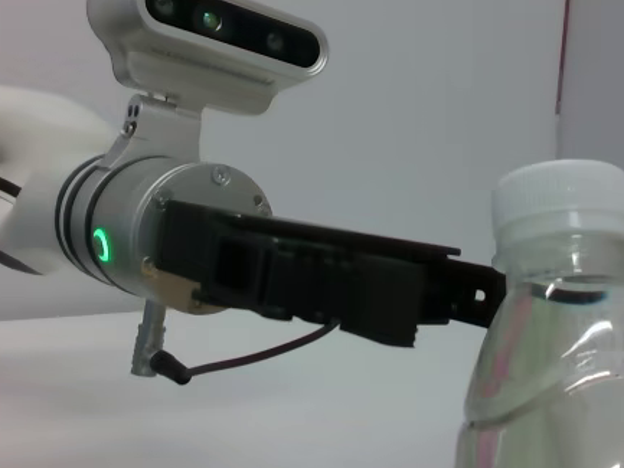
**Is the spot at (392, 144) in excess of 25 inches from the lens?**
Yep

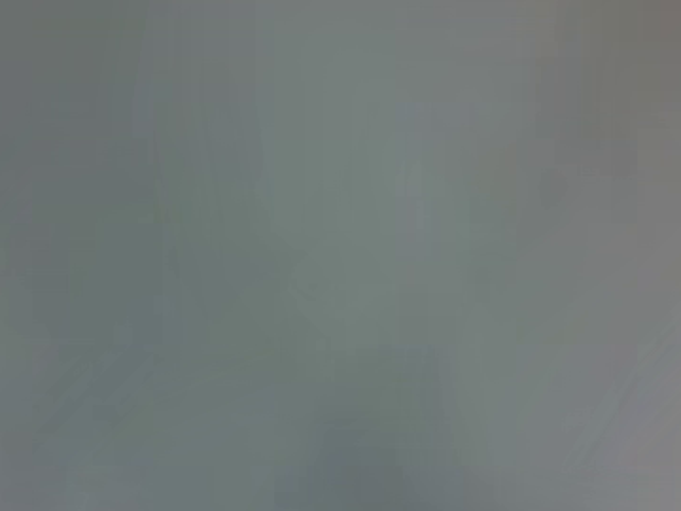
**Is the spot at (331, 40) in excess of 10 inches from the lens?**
Nope

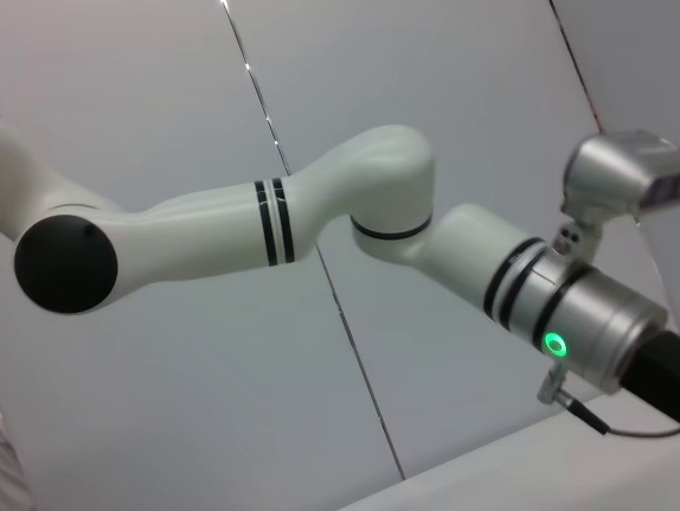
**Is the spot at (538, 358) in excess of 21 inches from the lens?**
Yep

